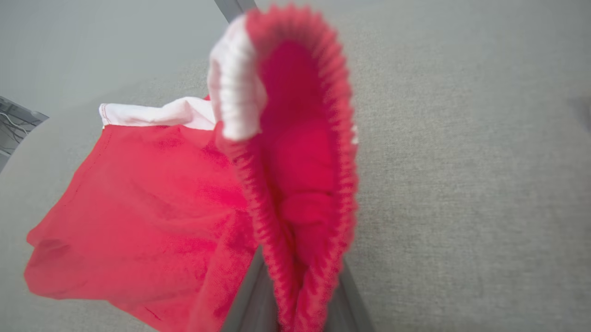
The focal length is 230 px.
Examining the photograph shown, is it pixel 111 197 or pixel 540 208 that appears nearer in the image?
pixel 540 208

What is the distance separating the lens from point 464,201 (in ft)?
0.36

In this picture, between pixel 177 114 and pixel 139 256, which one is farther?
pixel 177 114

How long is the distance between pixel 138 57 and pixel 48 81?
35.9cm

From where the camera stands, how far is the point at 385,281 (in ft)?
0.35

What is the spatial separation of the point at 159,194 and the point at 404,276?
0.18 m

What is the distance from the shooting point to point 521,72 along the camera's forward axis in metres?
0.13

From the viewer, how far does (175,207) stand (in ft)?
0.54

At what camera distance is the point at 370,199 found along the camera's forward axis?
0.13m

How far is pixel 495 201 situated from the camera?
4.15 inches

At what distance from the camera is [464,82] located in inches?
5.46

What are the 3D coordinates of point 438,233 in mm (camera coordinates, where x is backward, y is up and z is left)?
(-108, -34, -72)

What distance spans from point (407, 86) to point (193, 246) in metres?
0.18

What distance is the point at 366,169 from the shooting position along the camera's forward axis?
13.5 centimetres

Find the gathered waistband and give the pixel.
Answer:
(300,138)

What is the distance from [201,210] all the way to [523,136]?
0.20 m

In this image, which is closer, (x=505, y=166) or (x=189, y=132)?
(x=505, y=166)

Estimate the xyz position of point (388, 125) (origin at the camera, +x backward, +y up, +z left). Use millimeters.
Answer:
(-143, 25, -61)
